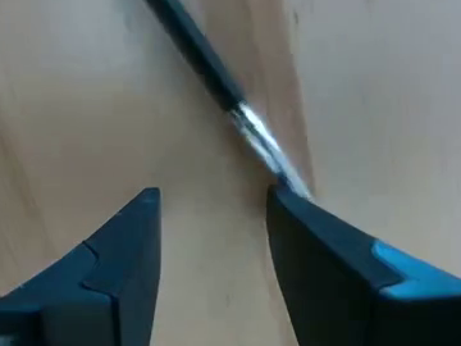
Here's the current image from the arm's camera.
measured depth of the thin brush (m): 0.10
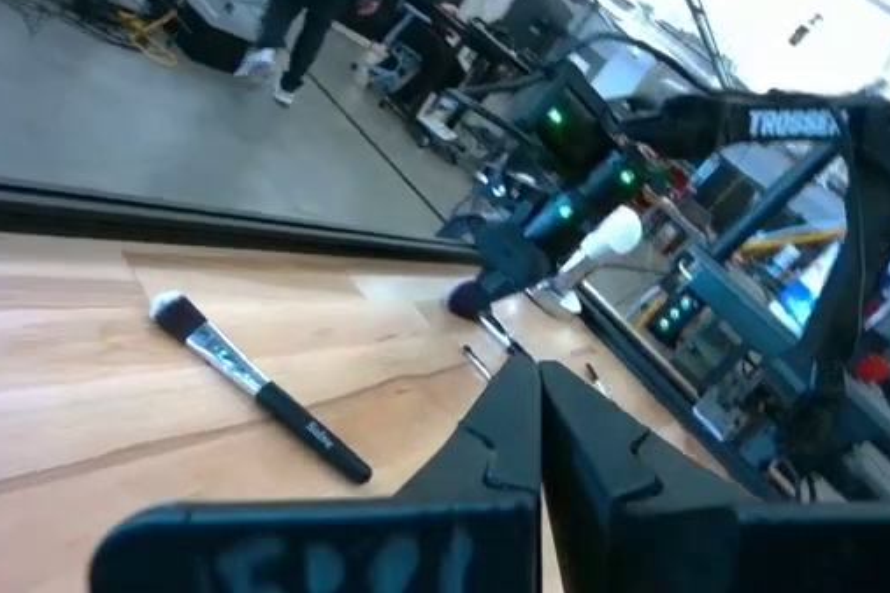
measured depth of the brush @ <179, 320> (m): 0.25
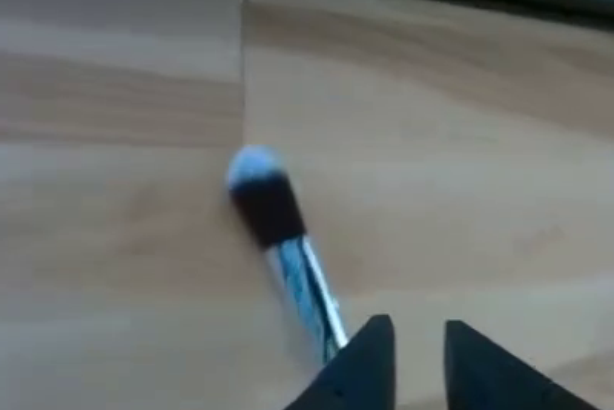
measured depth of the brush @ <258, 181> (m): 0.14
